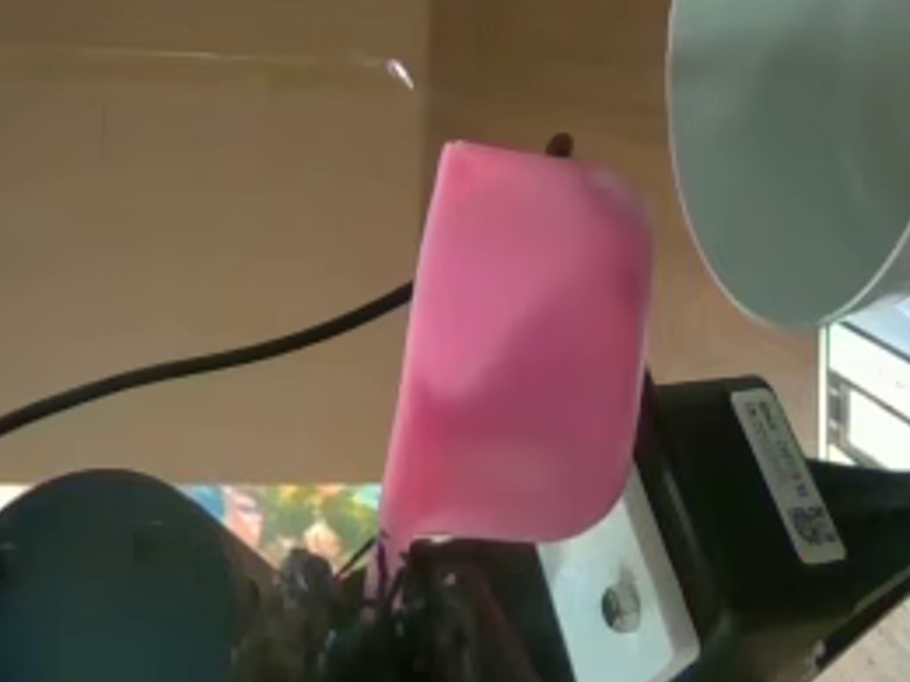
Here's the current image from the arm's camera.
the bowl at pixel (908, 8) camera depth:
265 mm
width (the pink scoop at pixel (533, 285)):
22 mm
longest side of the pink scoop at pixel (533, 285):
36 mm
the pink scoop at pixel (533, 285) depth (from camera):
105 mm
